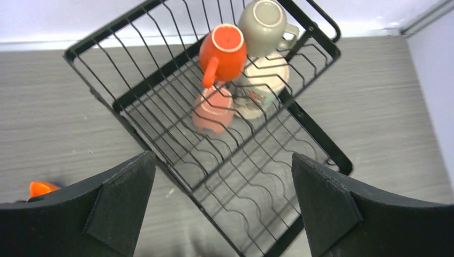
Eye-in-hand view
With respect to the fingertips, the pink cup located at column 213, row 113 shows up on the left side of the frame.
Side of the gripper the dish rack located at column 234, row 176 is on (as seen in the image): right
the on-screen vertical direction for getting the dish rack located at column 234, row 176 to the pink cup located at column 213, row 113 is up
